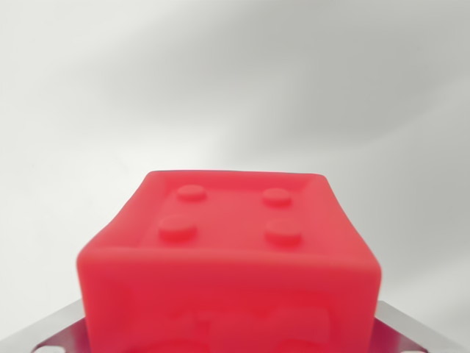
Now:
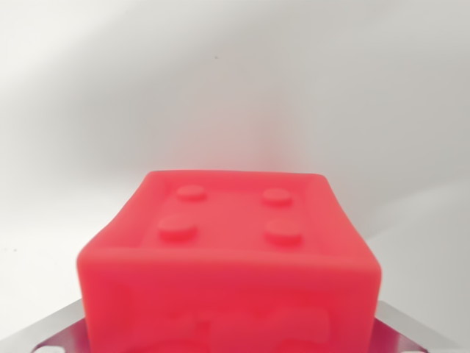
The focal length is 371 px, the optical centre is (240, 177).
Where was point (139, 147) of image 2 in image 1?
[112, 100]
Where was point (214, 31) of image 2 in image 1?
[155, 31]
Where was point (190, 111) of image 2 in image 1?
[142, 78]
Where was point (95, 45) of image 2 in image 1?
[86, 38]
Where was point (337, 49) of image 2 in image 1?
[227, 44]
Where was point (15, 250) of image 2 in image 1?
[33, 165]
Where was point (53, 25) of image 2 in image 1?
[62, 25]
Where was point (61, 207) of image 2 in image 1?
[63, 137]
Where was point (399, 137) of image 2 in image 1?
[267, 98]
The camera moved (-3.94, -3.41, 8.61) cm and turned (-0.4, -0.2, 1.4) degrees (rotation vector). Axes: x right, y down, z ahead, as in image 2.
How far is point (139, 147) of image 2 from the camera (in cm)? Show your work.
Match in image 1: (112, 100)
Lens distortion: small
With the camera's turn undone = (112, 100) rotated by (0.4, 0.2, -1.4) degrees = (111, 101)
Shift in y = 101 - 147 = -46 px
Pixels from centre = 101 - 177 = -76 px
Depth = (focal length * move down - pixels from centre * move ahead) / shift = (371 * (-3.41) - (-76) * 8.61) / (-46) = (-1265.11 - (-654.36)) / (-46) = -610.75 / (-46) = 13.3 cm
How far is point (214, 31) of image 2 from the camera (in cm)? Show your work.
Match in image 1: (155, 31)
Lens distortion: small
With the camera's turn undone = (155, 31) rotated by (0.4, 0.2, -1.4) degrees = (153, 30)
Shift in x = 153 - 214 = -61 px
Pixels from centre = 153 - 240 = -87 px
Depth = (focal length * move right - pixels from centre * move ahead) / shift = (371 * (-3.94) - (-87) * 8.61) / (-61) = (-1461.74 - (-749.07)) / (-61) = -712.67 / (-61) = 11.7 cm
